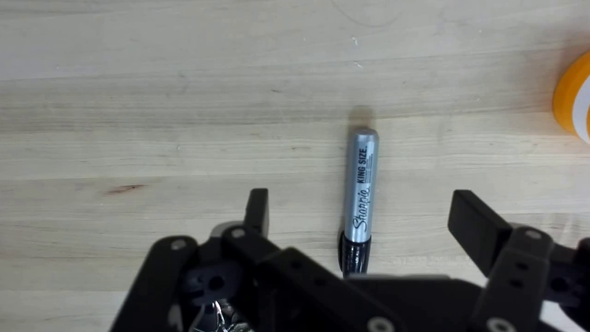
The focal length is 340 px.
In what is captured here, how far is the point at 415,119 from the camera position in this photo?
248mm

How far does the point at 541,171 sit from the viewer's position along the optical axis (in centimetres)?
25.7

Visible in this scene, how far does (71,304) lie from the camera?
1.167 ft

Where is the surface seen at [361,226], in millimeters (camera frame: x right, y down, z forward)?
(50, 46, 264)

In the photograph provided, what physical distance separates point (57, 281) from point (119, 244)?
9.2cm

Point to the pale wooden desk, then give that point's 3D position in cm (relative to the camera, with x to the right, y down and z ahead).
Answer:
(138, 139), at (-12.7, -2.3, 27.1)

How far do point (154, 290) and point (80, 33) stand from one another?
0.230 m

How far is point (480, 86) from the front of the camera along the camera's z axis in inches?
9.25

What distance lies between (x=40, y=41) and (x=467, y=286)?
0.994ft

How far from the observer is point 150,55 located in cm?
24.3

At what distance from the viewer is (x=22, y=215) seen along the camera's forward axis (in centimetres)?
31.2

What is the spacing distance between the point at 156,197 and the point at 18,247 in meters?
0.162

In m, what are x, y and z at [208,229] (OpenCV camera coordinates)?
(-0.079, 0.056, 0.303)

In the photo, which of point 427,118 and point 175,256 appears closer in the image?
point 175,256

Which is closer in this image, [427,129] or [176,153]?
[427,129]

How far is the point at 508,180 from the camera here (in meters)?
0.262

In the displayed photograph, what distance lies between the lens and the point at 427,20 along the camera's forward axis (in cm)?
22.1

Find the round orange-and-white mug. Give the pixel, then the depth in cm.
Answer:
(566,98), 22.0 cm

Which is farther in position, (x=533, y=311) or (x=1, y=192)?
(x=1, y=192)
